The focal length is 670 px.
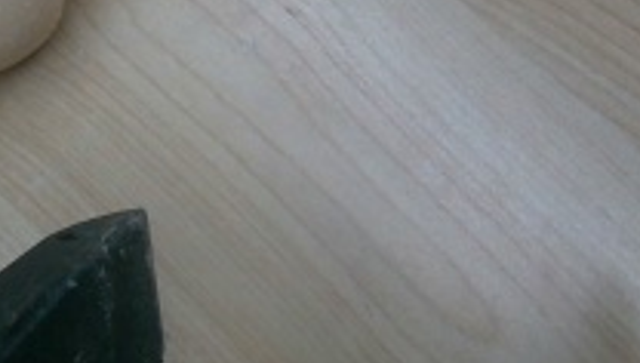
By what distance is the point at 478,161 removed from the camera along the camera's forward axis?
0.129 metres

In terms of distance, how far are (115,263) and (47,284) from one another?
0.011 metres

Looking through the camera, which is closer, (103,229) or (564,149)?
(103,229)

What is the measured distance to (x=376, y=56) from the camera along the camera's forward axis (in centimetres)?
13.7

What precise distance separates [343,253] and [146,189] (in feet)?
0.131

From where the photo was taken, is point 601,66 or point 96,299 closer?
point 96,299

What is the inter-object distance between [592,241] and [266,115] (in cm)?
6.8

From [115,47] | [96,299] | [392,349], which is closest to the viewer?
[96,299]

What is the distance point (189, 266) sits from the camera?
13.0 centimetres

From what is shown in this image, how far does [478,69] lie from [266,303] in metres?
0.062

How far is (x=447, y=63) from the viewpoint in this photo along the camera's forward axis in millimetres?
135

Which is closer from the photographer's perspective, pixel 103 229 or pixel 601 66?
pixel 103 229

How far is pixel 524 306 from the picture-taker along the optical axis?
0.399ft

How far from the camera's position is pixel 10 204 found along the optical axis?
13.6 cm

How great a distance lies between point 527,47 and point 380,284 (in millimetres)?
57

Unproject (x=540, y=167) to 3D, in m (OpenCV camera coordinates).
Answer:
(0.044, -0.003, 0.128)

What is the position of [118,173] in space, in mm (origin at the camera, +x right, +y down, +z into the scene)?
(-38, -1, 136)

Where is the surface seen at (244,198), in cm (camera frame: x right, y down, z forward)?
(-1.4, 0.3, 13.2)

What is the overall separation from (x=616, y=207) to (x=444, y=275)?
3.7 cm

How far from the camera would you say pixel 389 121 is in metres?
0.133

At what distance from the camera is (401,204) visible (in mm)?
129

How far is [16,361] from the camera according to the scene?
6.6cm

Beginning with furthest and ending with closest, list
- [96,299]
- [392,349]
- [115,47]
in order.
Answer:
[115,47] > [392,349] > [96,299]
